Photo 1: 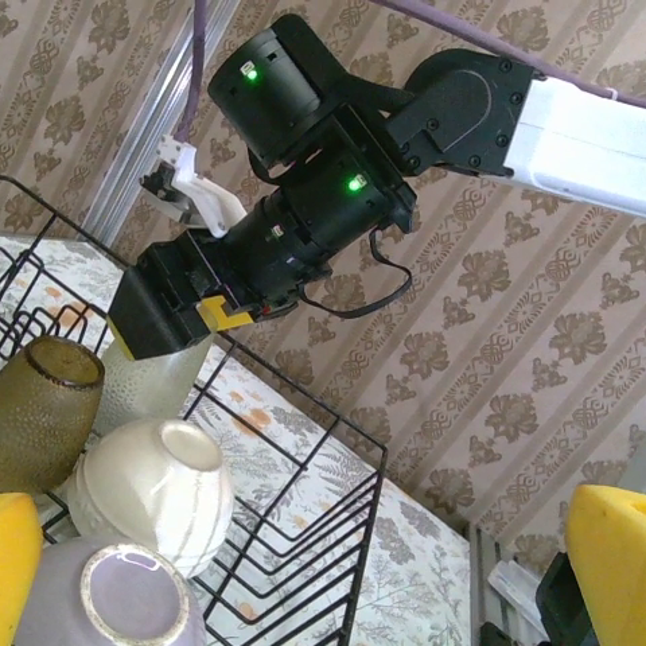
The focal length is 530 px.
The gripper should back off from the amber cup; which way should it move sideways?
right
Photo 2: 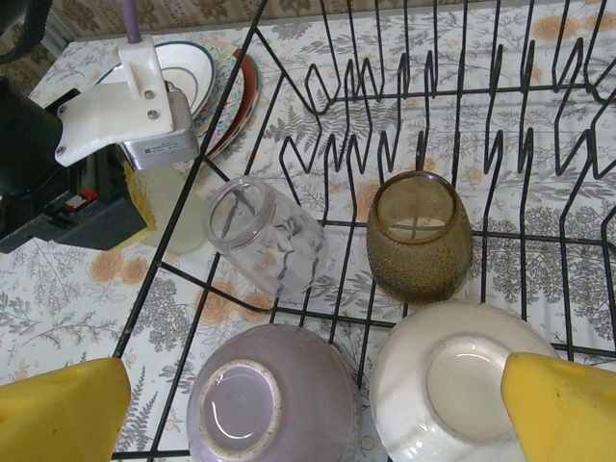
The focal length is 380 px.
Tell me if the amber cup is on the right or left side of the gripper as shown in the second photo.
right
